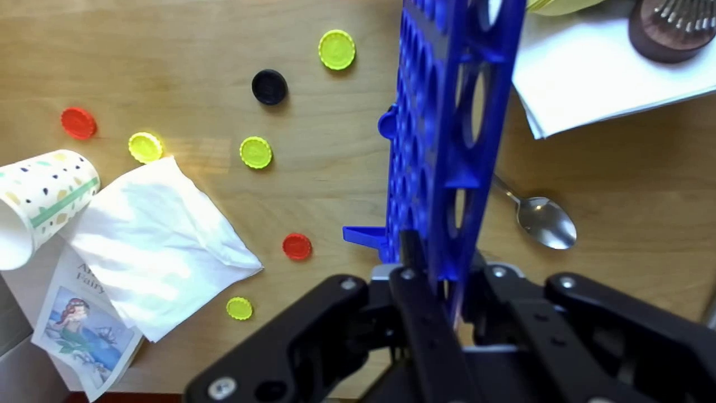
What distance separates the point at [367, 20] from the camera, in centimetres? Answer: 34.8
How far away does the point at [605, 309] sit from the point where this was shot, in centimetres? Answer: 10.7
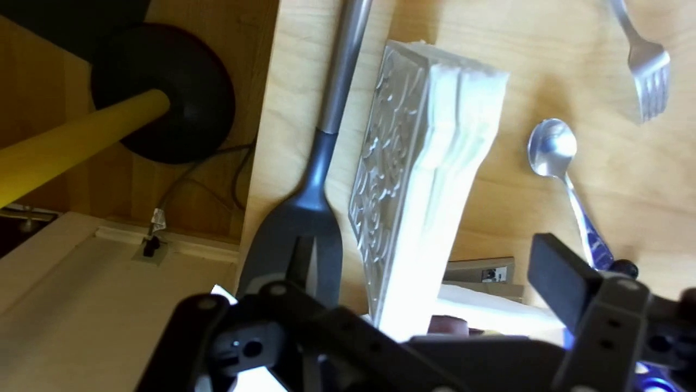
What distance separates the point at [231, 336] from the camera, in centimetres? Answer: 10.8
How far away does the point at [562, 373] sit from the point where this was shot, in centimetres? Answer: 7.4
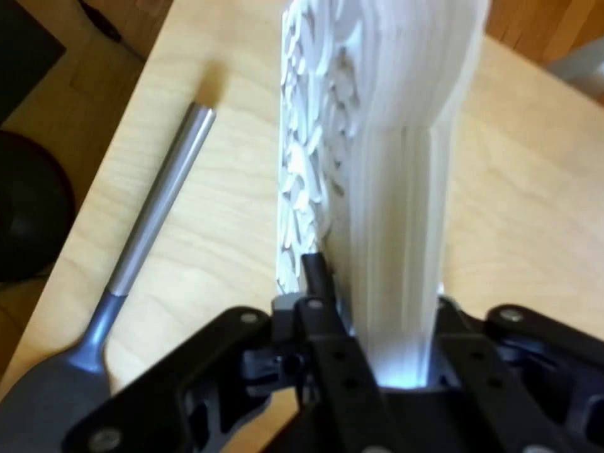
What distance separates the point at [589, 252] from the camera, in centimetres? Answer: 43.3
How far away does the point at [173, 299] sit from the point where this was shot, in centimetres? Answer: 37.8
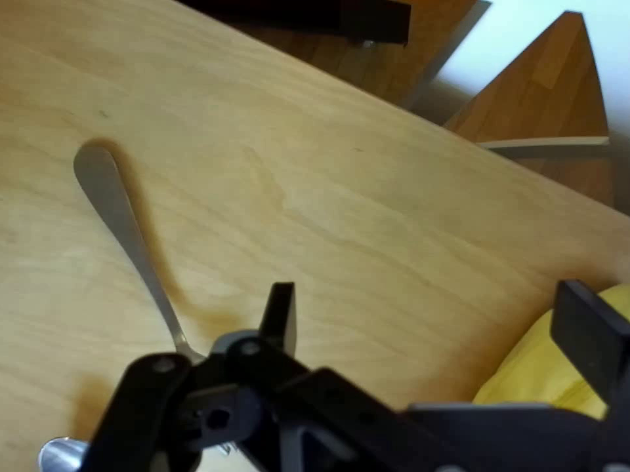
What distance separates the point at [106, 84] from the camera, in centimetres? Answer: 29.1
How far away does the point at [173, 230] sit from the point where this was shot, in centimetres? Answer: 30.1
